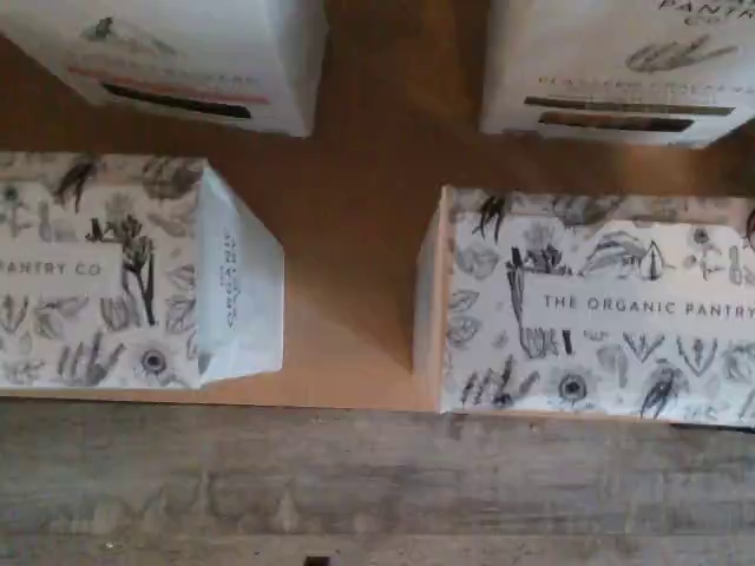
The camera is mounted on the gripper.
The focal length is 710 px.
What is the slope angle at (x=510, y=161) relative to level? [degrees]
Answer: Approx. 0°.
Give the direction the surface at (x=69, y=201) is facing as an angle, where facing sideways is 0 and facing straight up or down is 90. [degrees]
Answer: Approx. 83°.
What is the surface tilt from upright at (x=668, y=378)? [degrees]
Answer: Approx. 84°.
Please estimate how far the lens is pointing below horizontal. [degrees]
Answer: Approx. 83°.
